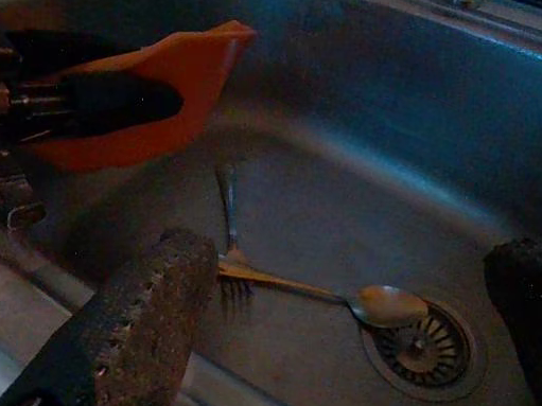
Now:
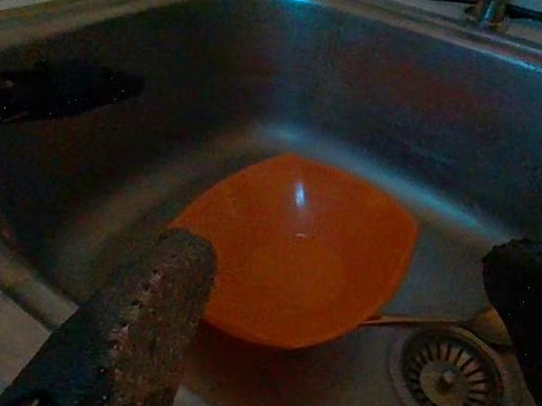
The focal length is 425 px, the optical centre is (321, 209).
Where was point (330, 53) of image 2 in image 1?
[305, 27]
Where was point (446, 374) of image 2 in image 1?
[416, 341]
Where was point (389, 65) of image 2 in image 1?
[364, 40]
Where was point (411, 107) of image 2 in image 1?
[385, 83]
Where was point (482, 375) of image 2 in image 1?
[450, 341]
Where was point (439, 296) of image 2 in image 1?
[412, 267]
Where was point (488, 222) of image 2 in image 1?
[459, 196]
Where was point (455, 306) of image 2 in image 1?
[427, 277]
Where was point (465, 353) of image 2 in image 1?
[435, 321]
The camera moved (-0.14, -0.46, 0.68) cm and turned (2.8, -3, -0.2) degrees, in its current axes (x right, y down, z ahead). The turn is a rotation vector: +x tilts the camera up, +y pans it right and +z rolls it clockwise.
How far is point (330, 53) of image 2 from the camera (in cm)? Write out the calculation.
In image 1: (305, 27)
Lens distortion: small
Without the rotation = (305, 27) rotated by (-2.8, 3, 0.2) degrees = (328, 51)
Disparity in x = 328 - 330 = -2 px, too small to triangulate
Depth by eye ≈ 41.8 cm
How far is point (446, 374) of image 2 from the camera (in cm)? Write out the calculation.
In image 1: (416, 341)
Lens distortion: small
Without the rotation = (416, 341) rotated by (-2.8, 3, 0.2) degrees = (441, 366)
Disparity in y = 366 - 374 = -8 px, too small to triangulate
Depth by eye ≈ 33.9 cm
